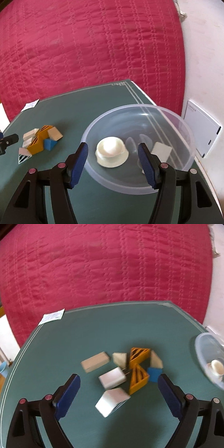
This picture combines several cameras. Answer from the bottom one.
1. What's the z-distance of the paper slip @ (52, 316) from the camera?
In camera coordinates, the paper slip @ (52, 316) has a depth of 472 millimeters.
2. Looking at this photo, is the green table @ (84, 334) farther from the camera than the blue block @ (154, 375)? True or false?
True.
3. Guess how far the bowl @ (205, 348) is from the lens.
Measured from the camera, the bowl @ (205, 348) is 207 millimeters away.
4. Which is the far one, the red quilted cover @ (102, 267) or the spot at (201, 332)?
Comparing the red quilted cover @ (102, 267) with the spot at (201, 332), the object at greater depth is the red quilted cover @ (102, 267).
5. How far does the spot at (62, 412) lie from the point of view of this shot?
Along the camera's viewing axis, the spot at (62, 412) is 58 millimeters out.
